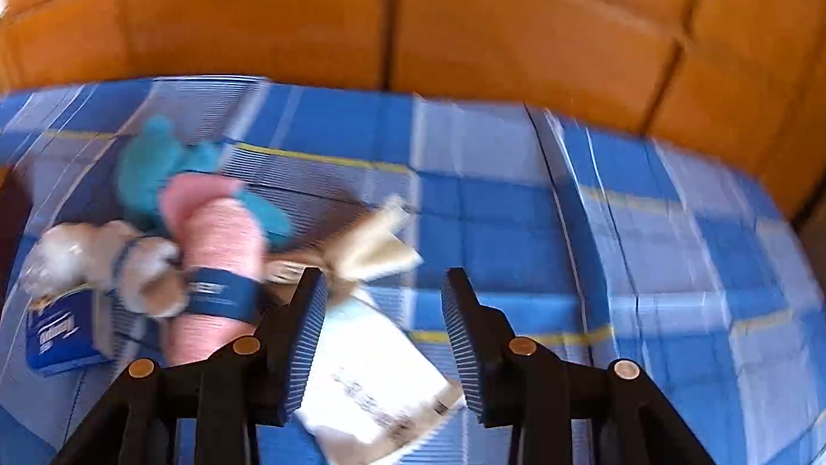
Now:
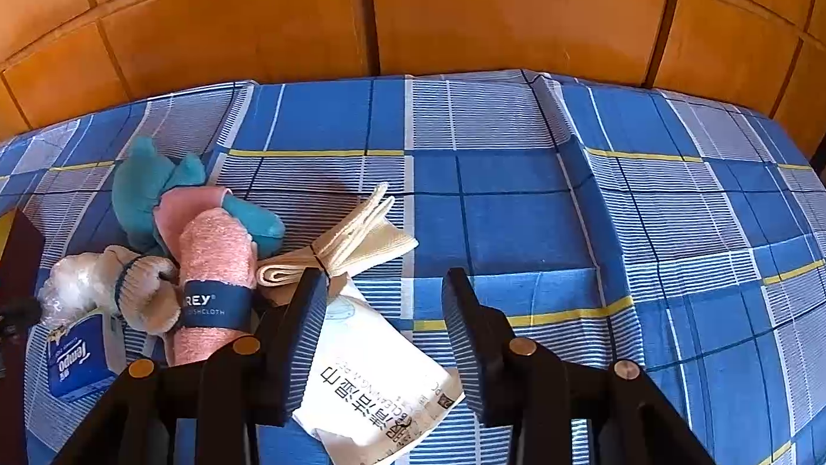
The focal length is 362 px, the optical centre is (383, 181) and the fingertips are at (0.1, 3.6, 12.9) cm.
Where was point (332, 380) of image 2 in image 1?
[341, 378]
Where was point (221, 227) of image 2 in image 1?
[234, 217]
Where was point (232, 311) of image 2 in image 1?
[241, 302]
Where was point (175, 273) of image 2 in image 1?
[179, 258]
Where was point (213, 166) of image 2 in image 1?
[221, 156]
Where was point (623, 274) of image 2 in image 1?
[606, 308]
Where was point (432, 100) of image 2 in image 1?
[440, 124]
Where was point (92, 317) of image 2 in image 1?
[81, 291]
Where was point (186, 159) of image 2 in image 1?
[202, 145]
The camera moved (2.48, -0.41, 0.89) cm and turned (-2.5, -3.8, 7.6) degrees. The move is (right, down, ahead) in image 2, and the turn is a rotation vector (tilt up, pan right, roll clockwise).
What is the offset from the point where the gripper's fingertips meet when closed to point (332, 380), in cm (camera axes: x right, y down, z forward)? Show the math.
Same point in image 1: (341, 378)
Lens distortion: too large to triangulate
Estimated depth ≈ 14.1 cm
Right of the camera ≈ -2.2 cm
Down from the camera ≈ 8.8 cm
From the fingertips = (right, down, depth) − fingertips = (-2.2, 8.8, 14.1) − (0.1, 3.6, 12.9) = (-2.3, 5.2, 1.2) cm
Is that point where the fingertips would close? no
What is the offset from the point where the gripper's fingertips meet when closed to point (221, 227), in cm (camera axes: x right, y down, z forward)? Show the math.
Same point in image 1: (234, 217)
Lens distortion: too large to triangulate
Estimated depth ≈ 19.8 cm
Right of the camera ≈ -9.6 cm
Down from the camera ≈ 2.7 cm
From the fingertips = (right, down, depth) − fingertips = (-9.6, 2.7, 19.8) − (0.1, 3.6, 12.9) = (-9.7, -0.9, 6.9) cm
Is that point where the fingertips would close? no
